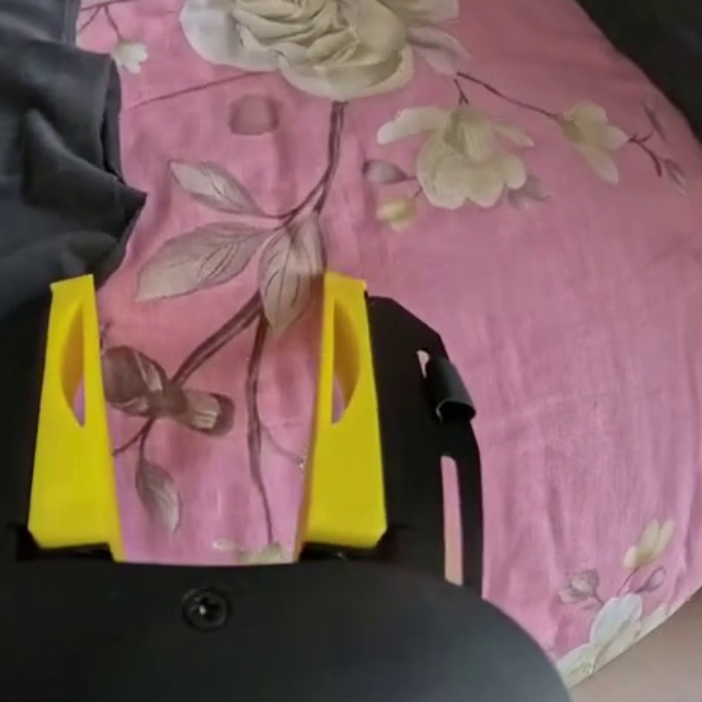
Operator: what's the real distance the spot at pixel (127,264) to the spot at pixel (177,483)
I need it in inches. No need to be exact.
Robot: Approx. 3in.
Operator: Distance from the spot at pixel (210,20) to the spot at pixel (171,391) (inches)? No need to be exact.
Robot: Approx. 7in.
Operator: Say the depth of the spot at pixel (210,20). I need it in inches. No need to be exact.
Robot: Approx. 6in.
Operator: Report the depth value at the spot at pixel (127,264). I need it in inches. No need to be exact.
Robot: Approx. 5in.
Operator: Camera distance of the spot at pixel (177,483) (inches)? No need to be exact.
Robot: Approx. 5in.
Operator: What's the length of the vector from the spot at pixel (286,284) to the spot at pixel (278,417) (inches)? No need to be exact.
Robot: Approx. 2in.
